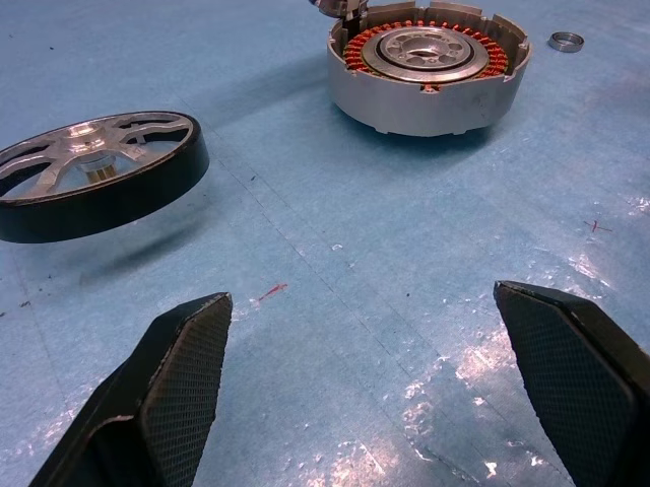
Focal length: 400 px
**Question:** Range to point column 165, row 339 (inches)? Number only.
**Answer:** 2.9

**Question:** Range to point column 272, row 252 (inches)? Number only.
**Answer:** 6.3

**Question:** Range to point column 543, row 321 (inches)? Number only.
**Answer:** 3.2

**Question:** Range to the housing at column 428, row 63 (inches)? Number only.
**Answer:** 7.6

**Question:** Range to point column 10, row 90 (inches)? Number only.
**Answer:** 9.9

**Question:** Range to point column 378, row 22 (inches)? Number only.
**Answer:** 8.7

